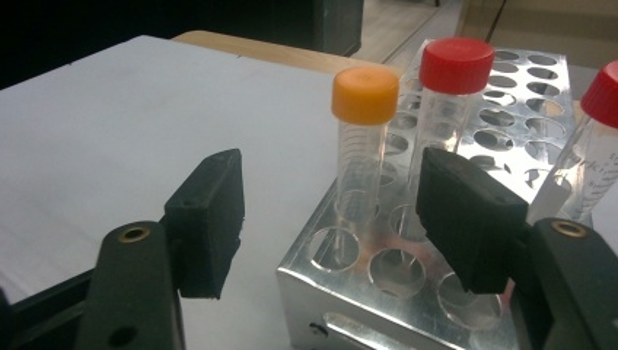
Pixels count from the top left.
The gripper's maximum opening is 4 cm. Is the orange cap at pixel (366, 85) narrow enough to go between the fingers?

Yes.

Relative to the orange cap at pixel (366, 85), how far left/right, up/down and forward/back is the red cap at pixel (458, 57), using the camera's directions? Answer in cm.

Right: 2.7 cm, up: 0.8 cm, back: 0.2 cm.

